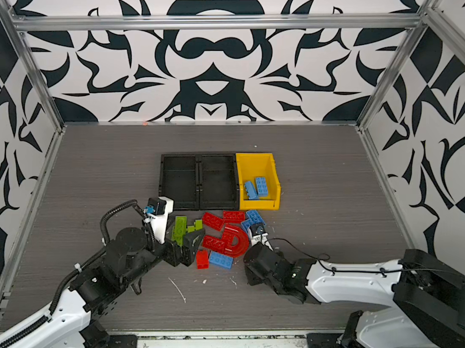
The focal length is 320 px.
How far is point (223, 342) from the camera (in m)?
0.773
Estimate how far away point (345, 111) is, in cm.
124.6
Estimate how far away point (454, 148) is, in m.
0.847
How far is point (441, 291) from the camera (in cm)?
48.1
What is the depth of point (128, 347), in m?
0.754
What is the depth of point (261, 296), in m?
0.843
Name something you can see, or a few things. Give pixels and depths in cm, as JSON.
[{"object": "red lego brick", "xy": [209, 219], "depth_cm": 95.7}]
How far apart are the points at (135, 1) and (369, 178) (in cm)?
95.4
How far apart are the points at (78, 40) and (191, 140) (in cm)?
51.9
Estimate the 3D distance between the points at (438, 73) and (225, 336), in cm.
91.9
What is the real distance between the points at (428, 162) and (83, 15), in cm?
110.5
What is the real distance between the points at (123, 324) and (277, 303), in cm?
39.2
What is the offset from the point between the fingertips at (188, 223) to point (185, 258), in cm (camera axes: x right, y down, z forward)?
-0.4, 5.7, -8.4
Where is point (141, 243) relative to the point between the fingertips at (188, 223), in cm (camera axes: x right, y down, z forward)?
-7.9, -0.2, -18.2
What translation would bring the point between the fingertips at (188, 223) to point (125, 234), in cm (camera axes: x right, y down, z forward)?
-11.0, -1.5, -17.3
